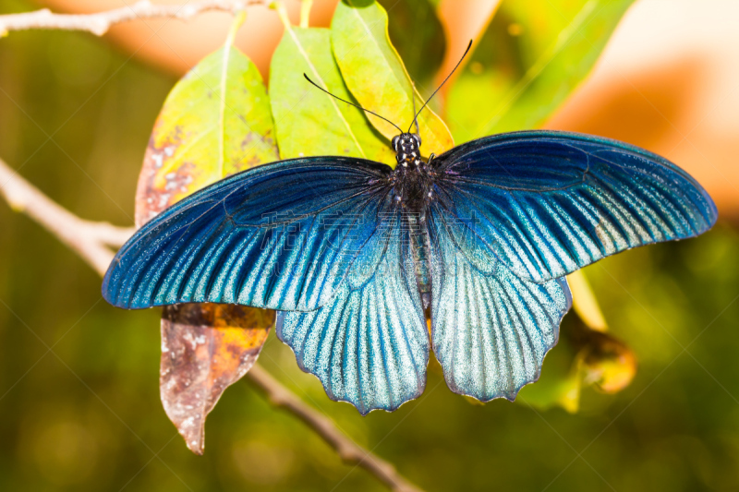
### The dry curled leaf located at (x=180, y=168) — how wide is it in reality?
31 millimeters

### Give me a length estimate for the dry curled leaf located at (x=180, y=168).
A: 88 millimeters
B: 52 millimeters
A

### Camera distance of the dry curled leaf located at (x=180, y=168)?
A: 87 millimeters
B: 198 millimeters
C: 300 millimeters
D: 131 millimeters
D

